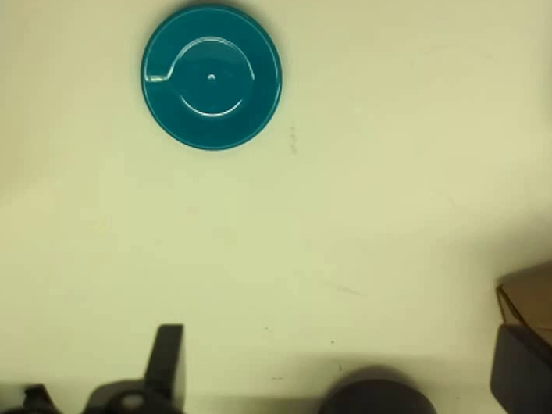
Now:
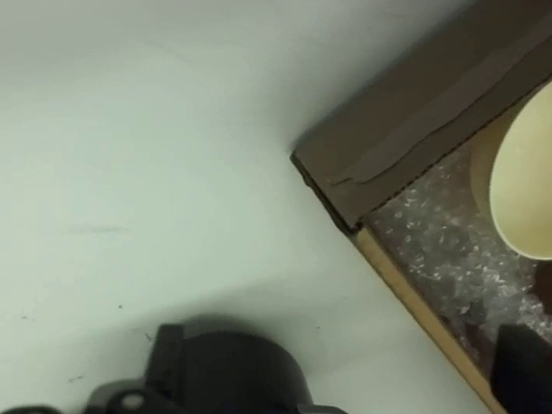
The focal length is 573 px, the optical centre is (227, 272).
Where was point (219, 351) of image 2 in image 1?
[395, 396]
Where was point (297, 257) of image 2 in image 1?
[466, 349]
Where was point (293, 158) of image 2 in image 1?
[499, 290]
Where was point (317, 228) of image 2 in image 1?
[488, 335]
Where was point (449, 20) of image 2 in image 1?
out of view
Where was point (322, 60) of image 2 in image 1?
[542, 233]
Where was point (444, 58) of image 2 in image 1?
out of view
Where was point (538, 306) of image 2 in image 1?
out of view
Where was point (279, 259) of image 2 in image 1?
[453, 346]
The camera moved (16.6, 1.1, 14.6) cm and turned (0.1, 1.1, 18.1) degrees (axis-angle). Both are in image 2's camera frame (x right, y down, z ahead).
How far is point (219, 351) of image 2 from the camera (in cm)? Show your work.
Match in image 1: (395, 396)
Lens distortion: small
With the camera's turn undone = (395, 396) rotated by (-0.1, -1.1, -18.1) degrees = (413, 340)
Disparity in x = 413 − 219 = 194 px
Pixels from centre = 413 − 227 = 186 px
Depth = (focal length × move right − pixels from centre × move ahead) ÷ disparity = (573 × 16.6 − 186 × 14.6) ÷ 194 = (9511.8 − 2715.6) ÷ 194 = 6796.2 ÷ 194 = 35.0 cm
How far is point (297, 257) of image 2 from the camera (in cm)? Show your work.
Match in image 1: (466, 349)
Lens distortion: small
With the camera's turn undone = (466, 349) rotated by (-0.1, -1.1, -18.1) degrees = (465, 274)
Disparity in x = 465 − 297 = 168 px
Pixels from centre = 465 − 227 = 238 px
Depth = (focal length × move right − pixels from centre × move ahead) ÷ disparity = (573 × 16.6 − 238 × 14.6) ÷ 168 = (9511.8 − 3474.8) ÷ 168 = 6037 ÷ 168 = 35.9 cm
